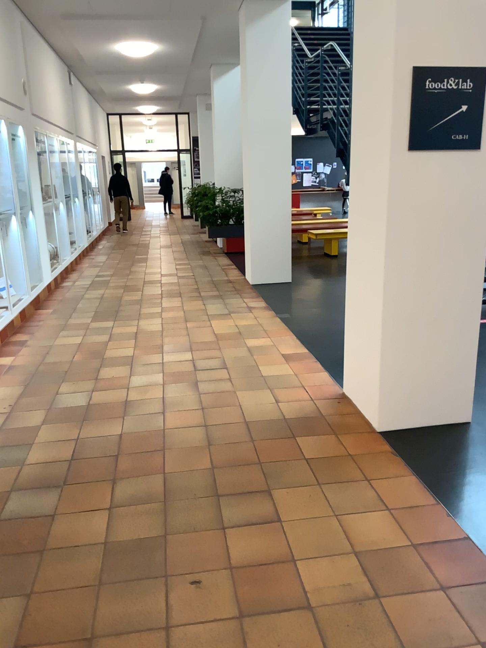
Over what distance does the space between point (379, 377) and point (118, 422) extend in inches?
64.1

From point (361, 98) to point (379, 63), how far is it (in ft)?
0.65

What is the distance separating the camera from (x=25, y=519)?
8.05 feet

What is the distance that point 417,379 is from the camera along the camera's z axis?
315 centimetres

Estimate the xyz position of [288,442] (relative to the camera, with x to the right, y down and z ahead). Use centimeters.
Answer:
(27, 72, 307)

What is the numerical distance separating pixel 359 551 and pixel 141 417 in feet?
5.64

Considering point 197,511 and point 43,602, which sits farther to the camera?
point 197,511

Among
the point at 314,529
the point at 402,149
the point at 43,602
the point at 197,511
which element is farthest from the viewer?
the point at 402,149

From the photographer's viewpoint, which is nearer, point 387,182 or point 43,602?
point 43,602

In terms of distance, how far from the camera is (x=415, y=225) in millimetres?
2902

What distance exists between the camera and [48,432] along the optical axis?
329 cm

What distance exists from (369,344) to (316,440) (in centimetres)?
67

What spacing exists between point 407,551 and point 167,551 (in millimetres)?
977

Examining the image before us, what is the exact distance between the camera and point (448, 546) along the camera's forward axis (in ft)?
7.15

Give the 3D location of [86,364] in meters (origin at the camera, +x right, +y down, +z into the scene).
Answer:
(-1.31, 0.40, 4.50)

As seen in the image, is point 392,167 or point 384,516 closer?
point 384,516

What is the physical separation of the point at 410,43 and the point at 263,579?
2.59 meters

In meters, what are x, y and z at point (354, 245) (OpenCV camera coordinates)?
(0.69, -0.44, 3.29)

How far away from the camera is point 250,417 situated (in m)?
3.40

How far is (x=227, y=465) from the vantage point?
112 inches

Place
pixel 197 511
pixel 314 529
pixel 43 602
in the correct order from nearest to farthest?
pixel 43 602
pixel 314 529
pixel 197 511

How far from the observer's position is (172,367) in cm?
433

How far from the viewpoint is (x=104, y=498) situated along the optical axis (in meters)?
2.58
